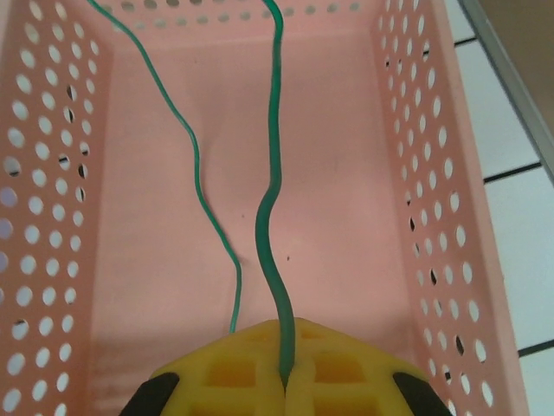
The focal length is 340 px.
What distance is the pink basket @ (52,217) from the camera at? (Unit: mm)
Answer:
around 181 millimeters
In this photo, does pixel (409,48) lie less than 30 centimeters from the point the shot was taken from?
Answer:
yep
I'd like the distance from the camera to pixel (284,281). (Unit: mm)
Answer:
around 205 millimeters
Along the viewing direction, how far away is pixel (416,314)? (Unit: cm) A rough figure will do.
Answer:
around 19 centimeters
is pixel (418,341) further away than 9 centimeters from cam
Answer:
yep
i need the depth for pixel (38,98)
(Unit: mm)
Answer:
around 179 millimeters
